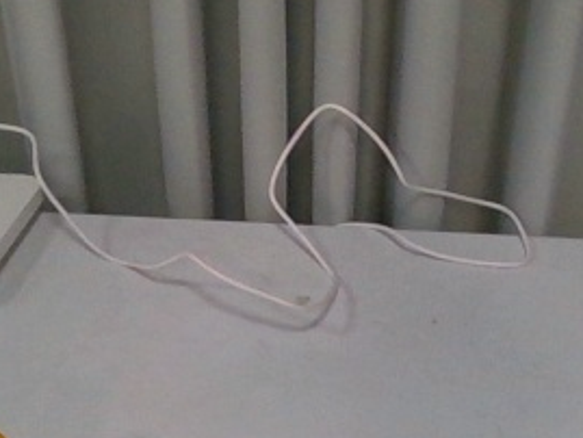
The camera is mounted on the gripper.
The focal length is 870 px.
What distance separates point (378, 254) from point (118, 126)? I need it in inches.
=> About 8.6 inches.
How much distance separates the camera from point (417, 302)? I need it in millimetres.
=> About 506 millimetres.
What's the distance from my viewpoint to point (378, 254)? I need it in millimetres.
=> About 556 millimetres.
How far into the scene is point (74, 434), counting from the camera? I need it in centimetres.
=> About 40.1 centimetres.
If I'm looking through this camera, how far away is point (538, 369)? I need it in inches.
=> About 17.6 inches.
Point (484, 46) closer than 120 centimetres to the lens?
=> Yes.
